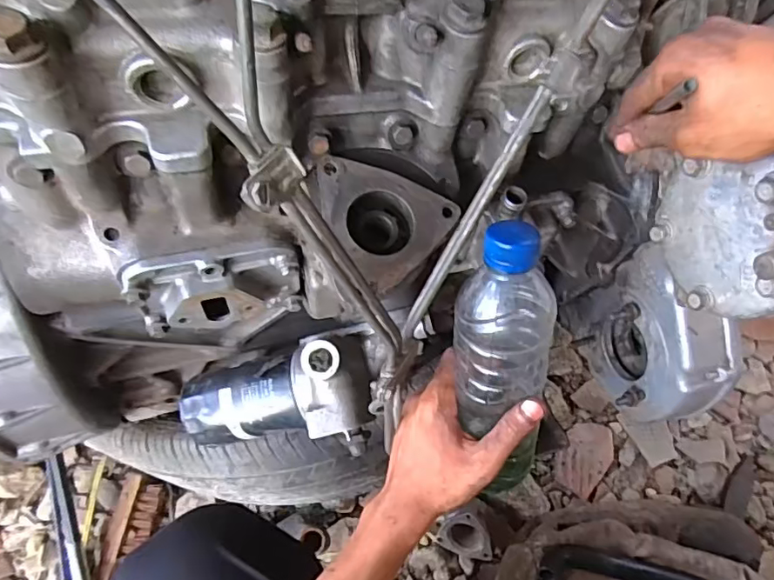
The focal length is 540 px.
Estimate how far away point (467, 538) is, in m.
0.68
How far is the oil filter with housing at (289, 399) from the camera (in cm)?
47.9
